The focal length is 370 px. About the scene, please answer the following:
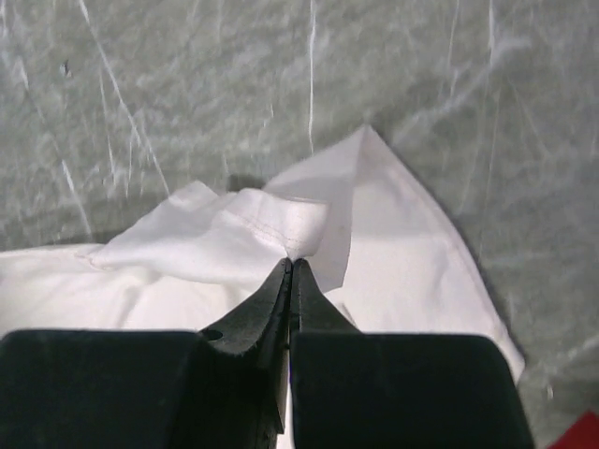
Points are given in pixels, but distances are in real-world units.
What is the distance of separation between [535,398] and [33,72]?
51.1 centimetres

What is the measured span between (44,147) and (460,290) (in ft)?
1.331

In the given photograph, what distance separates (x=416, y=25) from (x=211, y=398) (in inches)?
10.20

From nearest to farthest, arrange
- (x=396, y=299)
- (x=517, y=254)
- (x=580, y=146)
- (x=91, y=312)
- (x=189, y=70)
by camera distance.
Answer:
1. (x=580, y=146)
2. (x=517, y=254)
3. (x=396, y=299)
4. (x=189, y=70)
5. (x=91, y=312)

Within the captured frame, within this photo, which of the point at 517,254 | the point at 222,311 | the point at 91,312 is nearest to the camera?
the point at 517,254

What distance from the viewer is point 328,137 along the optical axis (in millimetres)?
268

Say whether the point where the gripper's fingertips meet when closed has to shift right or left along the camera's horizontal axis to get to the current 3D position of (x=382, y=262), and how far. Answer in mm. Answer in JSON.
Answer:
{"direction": "right", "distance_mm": 61}

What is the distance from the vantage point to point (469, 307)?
255 mm

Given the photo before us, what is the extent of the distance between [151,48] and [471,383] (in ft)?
1.144

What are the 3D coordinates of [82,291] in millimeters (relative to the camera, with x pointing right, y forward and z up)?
(-234, 380, -72)

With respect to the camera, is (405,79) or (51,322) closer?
(405,79)

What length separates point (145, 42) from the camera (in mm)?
306

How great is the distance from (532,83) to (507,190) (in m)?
0.066

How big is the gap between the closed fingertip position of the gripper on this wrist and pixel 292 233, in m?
0.046

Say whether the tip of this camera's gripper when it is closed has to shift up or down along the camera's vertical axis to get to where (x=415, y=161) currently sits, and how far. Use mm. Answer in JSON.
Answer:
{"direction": "up", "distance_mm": 60}

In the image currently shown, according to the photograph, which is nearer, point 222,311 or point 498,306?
point 498,306

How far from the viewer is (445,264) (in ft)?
0.839

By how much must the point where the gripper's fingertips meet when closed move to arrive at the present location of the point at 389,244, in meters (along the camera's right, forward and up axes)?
(0.065, 0.117, 0.003)

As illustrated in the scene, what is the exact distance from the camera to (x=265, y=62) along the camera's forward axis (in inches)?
10.81

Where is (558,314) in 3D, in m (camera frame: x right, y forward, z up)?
(0.164, 0.238, -0.060)

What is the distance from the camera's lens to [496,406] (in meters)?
0.030

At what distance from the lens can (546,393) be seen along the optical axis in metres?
0.248

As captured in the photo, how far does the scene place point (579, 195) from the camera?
223mm

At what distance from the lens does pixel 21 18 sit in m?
0.347

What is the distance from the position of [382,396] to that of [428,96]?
0.245 meters

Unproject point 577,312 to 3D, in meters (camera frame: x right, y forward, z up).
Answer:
(0.174, 0.234, -0.058)

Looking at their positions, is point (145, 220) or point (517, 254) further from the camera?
point (145, 220)
